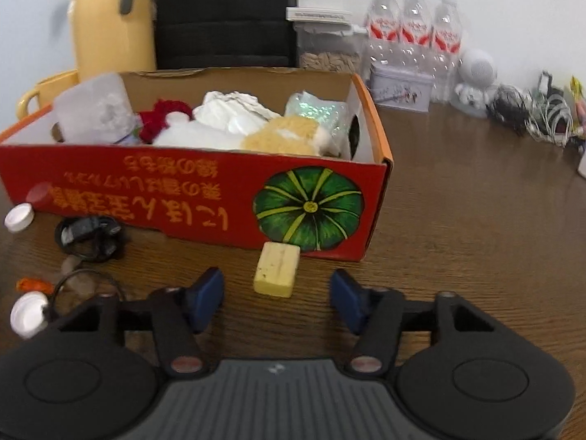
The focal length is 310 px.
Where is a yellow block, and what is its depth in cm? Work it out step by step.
Location: (277, 270)
Edge pixels: (257, 265), (295, 274)
Apparent span = √((295 − 257)² + (274 − 265)²) = 39 px
Physical span ≈ 2.2 cm
Distance = focal length × physical span ÷ apparent span = 310 × 2.2 ÷ 39 = 17.5 cm
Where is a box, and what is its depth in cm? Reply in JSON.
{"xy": [195, 186], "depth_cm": 16.6}
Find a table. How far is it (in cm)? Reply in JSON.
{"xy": [462, 218], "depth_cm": 22.7}
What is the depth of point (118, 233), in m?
0.184
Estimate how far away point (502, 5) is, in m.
0.402
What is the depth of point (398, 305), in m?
0.083
